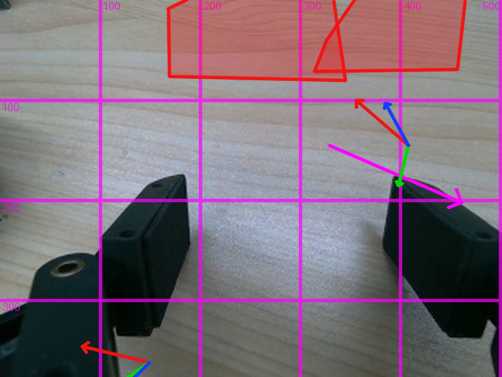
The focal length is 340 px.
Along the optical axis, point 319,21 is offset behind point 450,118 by 2.8 centimetres.
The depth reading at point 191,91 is 13.9 centimetres.
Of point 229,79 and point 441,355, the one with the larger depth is point 229,79.
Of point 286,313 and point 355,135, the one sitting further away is point 355,135.
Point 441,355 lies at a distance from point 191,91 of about 12.3 centimetres.
